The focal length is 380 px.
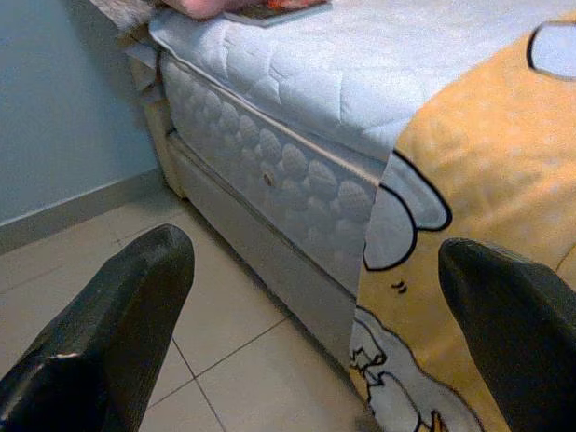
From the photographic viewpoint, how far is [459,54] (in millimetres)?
501

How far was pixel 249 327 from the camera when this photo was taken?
88.3cm

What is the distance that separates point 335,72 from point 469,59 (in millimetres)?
173

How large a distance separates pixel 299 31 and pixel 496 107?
401 mm

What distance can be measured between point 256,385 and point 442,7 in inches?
32.81

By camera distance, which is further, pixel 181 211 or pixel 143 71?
pixel 181 211

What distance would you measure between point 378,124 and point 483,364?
381mm

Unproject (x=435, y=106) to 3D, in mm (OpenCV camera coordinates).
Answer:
(156, -116, 398)

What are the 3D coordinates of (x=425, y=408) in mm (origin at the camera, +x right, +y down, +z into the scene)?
(154, 216, 423)

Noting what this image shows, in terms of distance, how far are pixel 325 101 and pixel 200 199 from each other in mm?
658

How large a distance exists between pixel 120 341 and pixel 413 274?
0.374 m

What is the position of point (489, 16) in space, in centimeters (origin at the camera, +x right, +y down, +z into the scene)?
(34.6, -34.3, 64.1)

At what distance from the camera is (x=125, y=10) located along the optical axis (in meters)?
0.850

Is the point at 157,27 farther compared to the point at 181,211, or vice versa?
the point at 181,211

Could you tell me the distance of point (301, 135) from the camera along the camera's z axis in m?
0.530

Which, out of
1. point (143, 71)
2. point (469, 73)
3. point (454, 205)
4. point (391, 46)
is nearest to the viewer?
point (454, 205)

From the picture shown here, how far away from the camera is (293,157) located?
552 millimetres

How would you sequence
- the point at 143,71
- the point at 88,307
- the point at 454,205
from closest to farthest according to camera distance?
the point at 88,307 < the point at 454,205 < the point at 143,71

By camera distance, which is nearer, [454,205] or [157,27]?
[454,205]

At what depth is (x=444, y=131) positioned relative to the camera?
1.213ft

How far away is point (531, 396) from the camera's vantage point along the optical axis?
0.229 feet

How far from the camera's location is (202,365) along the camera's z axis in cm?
82.8

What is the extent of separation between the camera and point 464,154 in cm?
34.3
